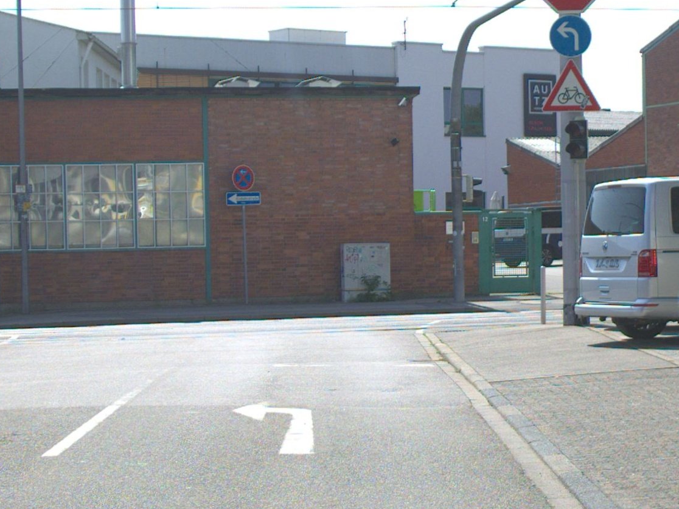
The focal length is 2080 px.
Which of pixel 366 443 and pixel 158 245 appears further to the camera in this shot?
pixel 158 245

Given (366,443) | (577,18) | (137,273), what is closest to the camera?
(366,443)

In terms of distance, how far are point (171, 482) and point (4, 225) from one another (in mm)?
36078

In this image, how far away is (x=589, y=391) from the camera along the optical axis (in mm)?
18901

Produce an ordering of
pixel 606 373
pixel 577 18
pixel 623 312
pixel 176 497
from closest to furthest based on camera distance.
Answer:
pixel 176 497 < pixel 606 373 < pixel 623 312 < pixel 577 18

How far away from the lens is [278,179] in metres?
49.2

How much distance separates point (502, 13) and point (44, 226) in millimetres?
11448

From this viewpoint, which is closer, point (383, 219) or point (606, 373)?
point (606, 373)

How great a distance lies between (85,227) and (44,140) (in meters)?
2.20

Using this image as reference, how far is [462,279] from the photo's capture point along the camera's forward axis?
1976 inches

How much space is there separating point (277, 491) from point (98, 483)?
113 centimetres

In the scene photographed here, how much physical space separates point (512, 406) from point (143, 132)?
31.4 m

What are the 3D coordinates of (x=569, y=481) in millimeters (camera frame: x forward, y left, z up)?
(12812, -1416, -1388)

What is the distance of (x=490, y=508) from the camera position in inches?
455

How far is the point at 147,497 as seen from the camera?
11923 millimetres

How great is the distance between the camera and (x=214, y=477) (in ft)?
42.6

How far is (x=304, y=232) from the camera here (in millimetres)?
49380

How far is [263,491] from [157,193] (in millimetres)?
36771

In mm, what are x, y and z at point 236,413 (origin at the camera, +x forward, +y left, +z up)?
(17362, 858, -1311)

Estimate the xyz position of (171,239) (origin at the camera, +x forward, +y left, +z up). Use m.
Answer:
(48.74, 3.93, 0.35)

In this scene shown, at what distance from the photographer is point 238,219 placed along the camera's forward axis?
49078mm

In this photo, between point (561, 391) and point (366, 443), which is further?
point (561, 391)

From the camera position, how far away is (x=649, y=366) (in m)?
21.2
